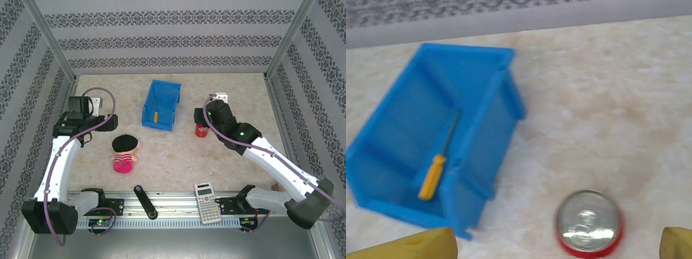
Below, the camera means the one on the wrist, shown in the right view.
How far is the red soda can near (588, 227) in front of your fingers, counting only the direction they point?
10.9cm.
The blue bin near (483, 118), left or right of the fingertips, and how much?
8.5cm to the left.
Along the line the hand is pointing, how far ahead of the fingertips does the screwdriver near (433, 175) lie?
26.4cm.
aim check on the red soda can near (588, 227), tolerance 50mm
No.
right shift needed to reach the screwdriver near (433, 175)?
No.
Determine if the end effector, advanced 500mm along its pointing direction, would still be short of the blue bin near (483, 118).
No.
